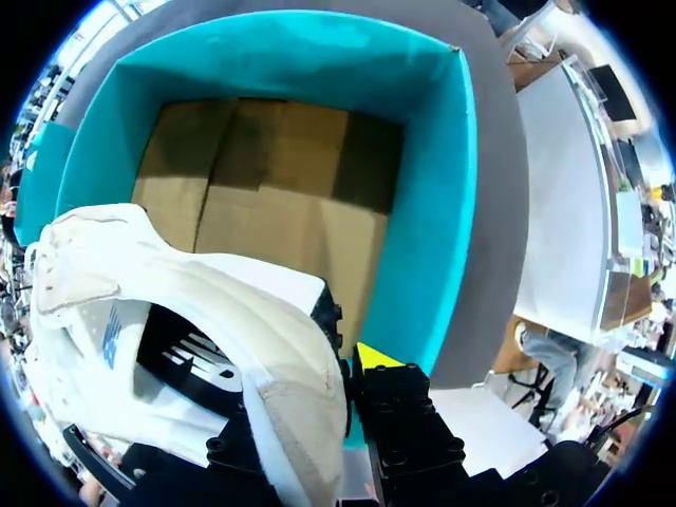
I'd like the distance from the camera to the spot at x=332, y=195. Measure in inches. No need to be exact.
The spot at x=332, y=195 sits about 9 inches away.
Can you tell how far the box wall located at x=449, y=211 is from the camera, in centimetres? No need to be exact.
Around 12 centimetres.
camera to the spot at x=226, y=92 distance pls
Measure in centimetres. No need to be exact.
Looks like 20 centimetres.
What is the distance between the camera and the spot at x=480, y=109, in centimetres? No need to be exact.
Looks like 24 centimetres.
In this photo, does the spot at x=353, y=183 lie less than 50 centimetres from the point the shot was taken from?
yes
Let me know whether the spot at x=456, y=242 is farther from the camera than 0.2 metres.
no
